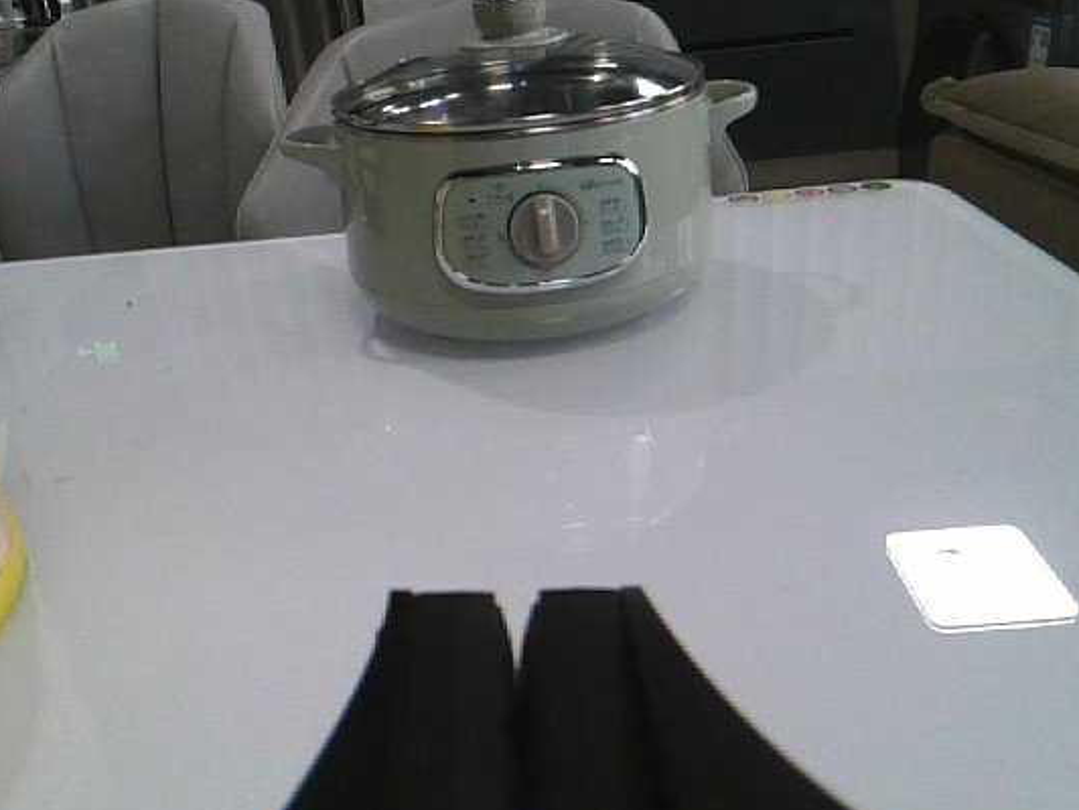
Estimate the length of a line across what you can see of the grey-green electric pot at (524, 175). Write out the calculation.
True span ≈ 25.5 cm
Opposite edges: (334, 97), (704, 259)
Apparent span = √((704 − 334)² + (259 − 97)²) = 404 px
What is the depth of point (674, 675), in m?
0.099
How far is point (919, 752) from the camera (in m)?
0.320
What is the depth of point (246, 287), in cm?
77.0
